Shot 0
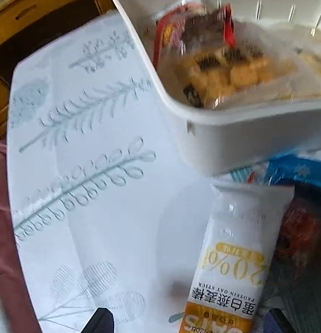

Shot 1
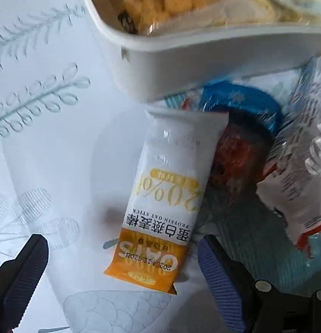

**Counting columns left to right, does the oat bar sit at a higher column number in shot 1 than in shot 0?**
no

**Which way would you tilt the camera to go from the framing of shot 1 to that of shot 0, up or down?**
up

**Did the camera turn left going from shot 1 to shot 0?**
yes

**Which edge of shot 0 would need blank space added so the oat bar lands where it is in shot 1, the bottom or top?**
bottom

